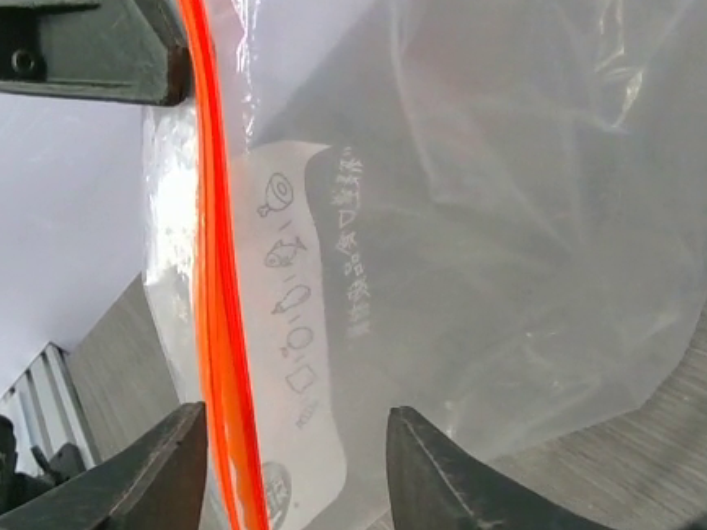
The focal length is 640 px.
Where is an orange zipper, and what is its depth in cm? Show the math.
Location: (220, 322)
Endpoints: (196, 317), (240, 311)
Size in the image = √((240 - 196)² + (317 - 311)²) = 44 px
True size ≈ 1.1 cm
Distance from the camera = focal length · true size / size in the image = 640 · 1.1 / 44 = 16.0 cm
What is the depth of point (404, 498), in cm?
12.2
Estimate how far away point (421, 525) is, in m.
0.105
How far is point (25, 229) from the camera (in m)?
0.710
